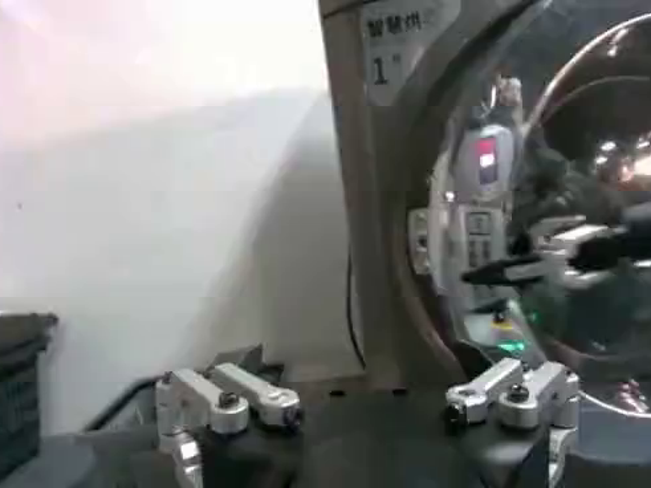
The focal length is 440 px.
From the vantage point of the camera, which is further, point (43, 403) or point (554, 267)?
point (43, 403)

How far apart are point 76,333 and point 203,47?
106.0cm

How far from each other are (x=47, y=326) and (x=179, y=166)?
2.357 feet

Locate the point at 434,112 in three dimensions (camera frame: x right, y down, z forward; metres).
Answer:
(0.131, -0.158, 0.520)

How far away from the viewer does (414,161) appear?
1.745 feet

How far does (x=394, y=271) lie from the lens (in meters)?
0.56

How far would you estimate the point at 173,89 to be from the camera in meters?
1.36

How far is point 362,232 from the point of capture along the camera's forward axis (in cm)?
57.5

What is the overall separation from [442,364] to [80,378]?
1479 mm

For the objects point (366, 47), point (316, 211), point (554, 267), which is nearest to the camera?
point (554, 267)

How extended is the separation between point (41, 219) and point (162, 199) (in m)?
0.44

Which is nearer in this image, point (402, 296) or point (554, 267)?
point (554, 267)

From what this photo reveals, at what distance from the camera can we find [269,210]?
1.39 m

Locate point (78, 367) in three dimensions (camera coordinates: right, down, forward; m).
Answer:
(-0.872, 0.439, 1.568)

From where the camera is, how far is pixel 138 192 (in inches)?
56.48

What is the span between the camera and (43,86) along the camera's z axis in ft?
4.64

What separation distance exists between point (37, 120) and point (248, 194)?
2.405 ft

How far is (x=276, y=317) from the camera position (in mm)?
1445

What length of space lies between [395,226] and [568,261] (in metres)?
0.26

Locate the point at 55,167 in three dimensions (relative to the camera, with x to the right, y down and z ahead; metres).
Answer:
(-0.887, -0.251, 1.458)

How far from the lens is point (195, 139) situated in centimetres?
138.1

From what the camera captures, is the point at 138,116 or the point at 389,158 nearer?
the point at 389,158

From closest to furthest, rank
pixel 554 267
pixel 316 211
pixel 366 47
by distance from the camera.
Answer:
pixel 554 267 → pixel 366 47 → pixel 316 211
